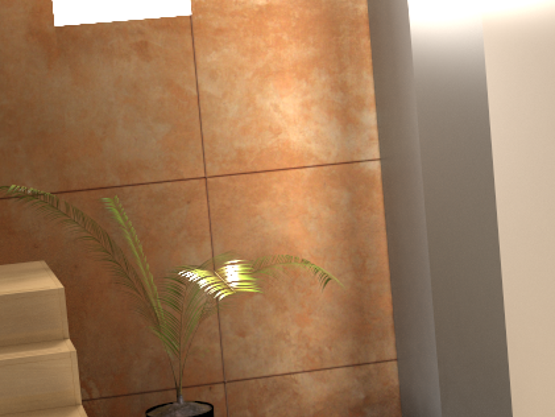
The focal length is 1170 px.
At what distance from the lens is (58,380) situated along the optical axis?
3.78 metres

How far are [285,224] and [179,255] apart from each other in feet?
1.63

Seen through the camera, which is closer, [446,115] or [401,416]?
[446,115]

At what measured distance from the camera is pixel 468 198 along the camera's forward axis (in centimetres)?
429

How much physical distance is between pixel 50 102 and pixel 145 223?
2.20ft

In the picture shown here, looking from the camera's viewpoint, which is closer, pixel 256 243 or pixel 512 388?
pixel 512 388

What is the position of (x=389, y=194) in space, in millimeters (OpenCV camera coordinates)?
(492, -62, 5289)

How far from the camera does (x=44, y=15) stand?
16.2ft

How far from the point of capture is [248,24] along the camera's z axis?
5.17m

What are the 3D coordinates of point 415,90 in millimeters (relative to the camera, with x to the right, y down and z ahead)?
(519, -447, 4518)

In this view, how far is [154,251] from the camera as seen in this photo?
5.11 meters

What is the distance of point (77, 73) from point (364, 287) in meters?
1.61

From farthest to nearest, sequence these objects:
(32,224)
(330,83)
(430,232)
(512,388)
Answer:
(330,83)
(32,224)
(430,232)
(512,388)

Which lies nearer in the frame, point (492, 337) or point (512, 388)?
point (512, 388)

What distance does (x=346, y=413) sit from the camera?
538 centimetres

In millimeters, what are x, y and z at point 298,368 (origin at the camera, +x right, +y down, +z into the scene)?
(91, 721, 5313)

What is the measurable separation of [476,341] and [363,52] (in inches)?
61.6

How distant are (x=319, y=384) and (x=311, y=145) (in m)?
1.08

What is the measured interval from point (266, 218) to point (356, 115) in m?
0.62

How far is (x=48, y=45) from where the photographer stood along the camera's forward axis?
4.94 meters

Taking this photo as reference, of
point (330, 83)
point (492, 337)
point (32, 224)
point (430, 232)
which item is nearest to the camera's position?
point (492, 337)

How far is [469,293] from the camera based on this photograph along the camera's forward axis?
4.35 m

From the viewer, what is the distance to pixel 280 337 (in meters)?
5.28
